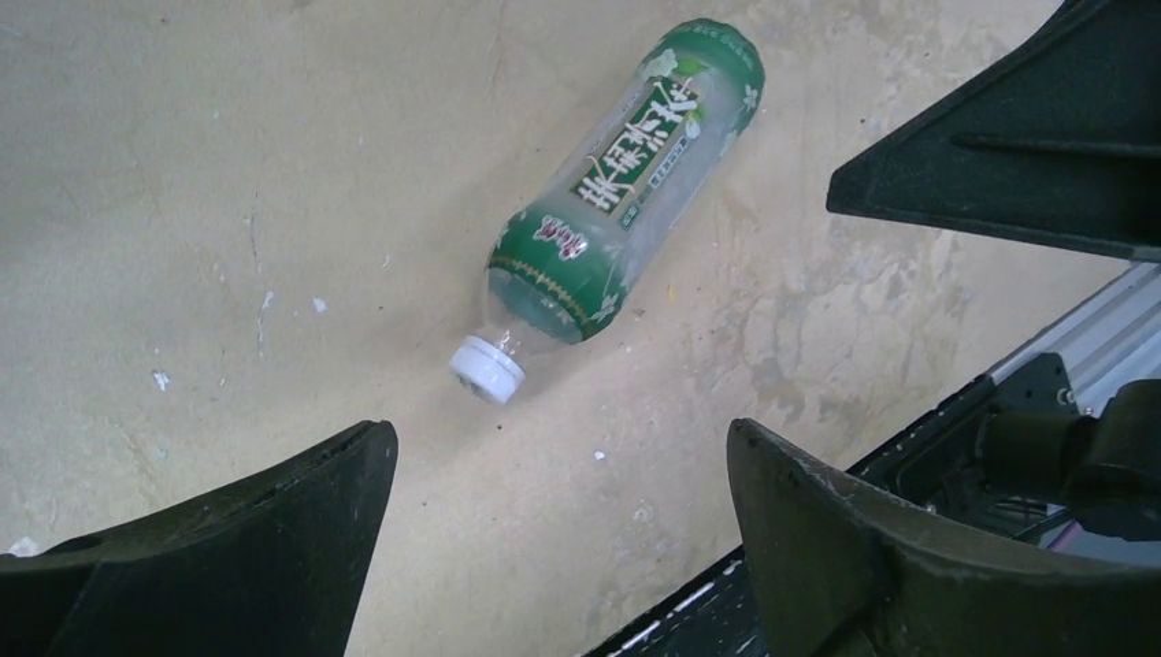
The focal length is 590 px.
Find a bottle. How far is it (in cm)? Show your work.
Pixel: (578, 242)
Edge pixels: (554, 176), (657, 247)
Apparent size = sqrt((657 - 554)^2 + (247 - 176)^2) = 125 px
Physical size: about 5.6 cm
Depth = focal length * physical size / apparent size = 590 * 5.6 / 125 = 26.4 cm
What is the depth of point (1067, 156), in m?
0.143
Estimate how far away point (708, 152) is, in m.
0.282
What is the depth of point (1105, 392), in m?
0.497
